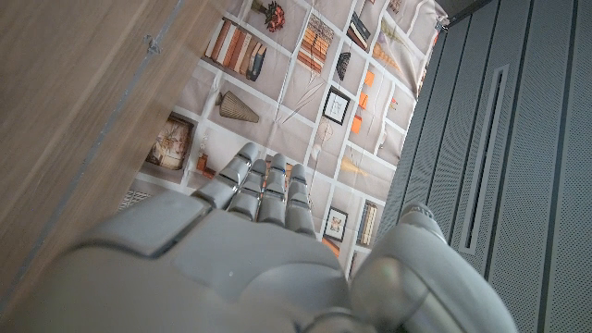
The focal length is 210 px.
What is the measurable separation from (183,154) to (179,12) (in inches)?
13.09

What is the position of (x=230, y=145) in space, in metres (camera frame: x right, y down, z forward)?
(-0.216, -0.081, 0.645)

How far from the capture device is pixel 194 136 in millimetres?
597

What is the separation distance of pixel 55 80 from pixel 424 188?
1843 mm

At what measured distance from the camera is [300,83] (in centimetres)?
73.9

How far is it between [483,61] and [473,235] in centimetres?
123.6

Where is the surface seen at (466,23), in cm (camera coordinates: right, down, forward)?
(149.8, -124.4, 184.1)

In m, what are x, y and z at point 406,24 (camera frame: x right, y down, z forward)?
(0.497, -0.640, 0.954)

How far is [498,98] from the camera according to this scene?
1.362 metres

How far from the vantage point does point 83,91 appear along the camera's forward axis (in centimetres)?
23.4

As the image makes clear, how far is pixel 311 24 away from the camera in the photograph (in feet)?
2.473

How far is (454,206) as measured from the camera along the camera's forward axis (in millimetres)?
1342

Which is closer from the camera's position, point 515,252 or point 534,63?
point 515,252

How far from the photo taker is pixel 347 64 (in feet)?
2.691

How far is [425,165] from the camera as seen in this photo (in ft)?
5.456

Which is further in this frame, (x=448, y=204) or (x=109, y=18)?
(x=448, y=204)

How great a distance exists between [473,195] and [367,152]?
909mm

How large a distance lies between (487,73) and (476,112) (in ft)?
0.973

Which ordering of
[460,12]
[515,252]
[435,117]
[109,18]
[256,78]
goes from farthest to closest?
[460,12]
[435,117]
[515,252]
[256,78]
[109,18]

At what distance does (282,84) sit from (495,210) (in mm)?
1324

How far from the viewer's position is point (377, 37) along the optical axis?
2.897 ft

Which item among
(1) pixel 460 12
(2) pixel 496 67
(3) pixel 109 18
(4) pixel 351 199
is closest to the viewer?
(3) pixel 109 18

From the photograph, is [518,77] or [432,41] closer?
[432,41]
